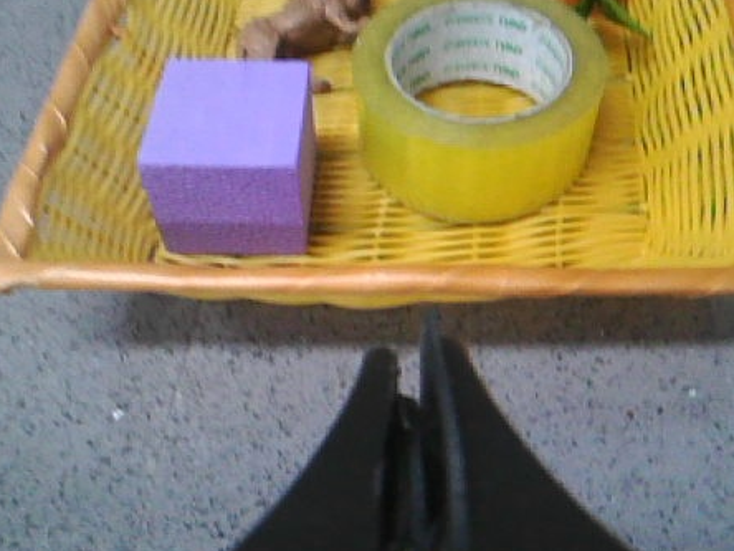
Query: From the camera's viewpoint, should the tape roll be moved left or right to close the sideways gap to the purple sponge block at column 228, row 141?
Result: left
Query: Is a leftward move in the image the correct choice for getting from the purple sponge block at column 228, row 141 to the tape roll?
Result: no
